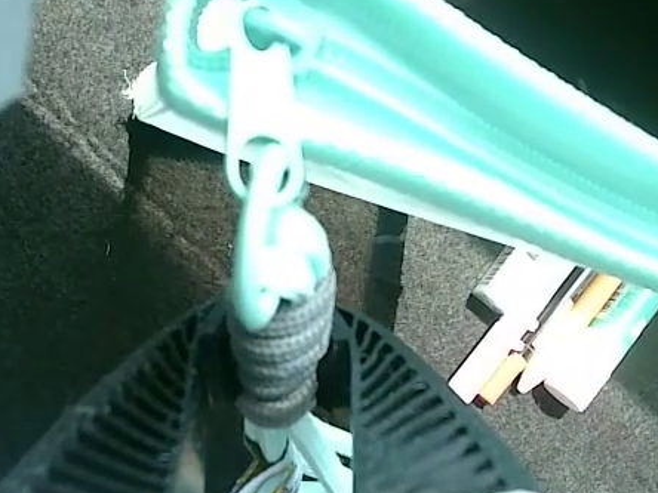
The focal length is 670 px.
From where the picture was taken, the spot at pixel column 175, row 434 is about 95 millimeters away.
In this image, the depth of the spot at pixel column 442, row 296 is roughly 289 millimeters.
Relative to the camera, the spot at pixel column 194, row 465 sits at a depth of 97 millimeters.
The estimated depth of the spot at pixel column 488, row 289 from the camera is 290 millimeters.
